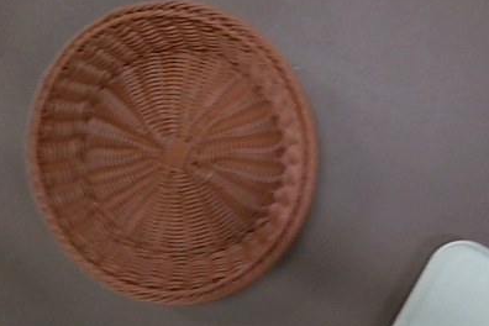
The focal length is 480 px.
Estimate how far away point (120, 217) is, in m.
0.52
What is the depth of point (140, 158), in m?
0.51
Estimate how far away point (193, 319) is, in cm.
53.2
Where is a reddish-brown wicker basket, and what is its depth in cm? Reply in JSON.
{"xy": [172, 138], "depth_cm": 50.2}
